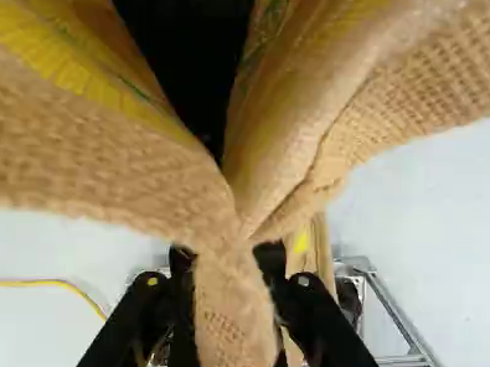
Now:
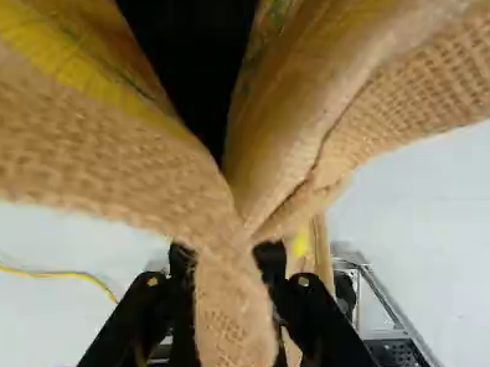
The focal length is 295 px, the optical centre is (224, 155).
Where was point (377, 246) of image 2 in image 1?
[383, 248]
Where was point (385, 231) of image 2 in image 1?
[391, 232]
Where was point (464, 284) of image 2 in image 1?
[472, 286]
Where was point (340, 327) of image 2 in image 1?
on the gripper
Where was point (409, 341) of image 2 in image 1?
out of view
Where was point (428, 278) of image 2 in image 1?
[435, 280]
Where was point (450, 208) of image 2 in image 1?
[462, 208]
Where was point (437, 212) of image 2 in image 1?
[448, 212]
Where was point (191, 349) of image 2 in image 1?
on the gripper
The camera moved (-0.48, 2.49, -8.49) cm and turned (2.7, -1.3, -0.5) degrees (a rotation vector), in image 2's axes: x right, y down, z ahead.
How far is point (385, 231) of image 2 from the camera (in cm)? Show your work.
Match in image 1: (391, 232)
Lens distortion: small
Without the rotation = (391, 232) rotated by (-2.7, 1.3, 0.5) degrees = (402, 250)
Parallax in y = 250 - 231 = 19 px
Pixels from centre = 250 - 155 = 95 px
Depth = (focal length · move down - pixels from centre · move ahead) / parallax = (295 · 2.49 - 95 · (-8.49)) / 19 = (734.55 - (-806.55)) / 19 = 1541.1 / 19 = 81.1 cm
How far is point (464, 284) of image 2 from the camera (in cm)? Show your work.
Match in image 1: (472, 286)
Lens distortion: too large to triangulate
Depth ≈ 82.8 cm
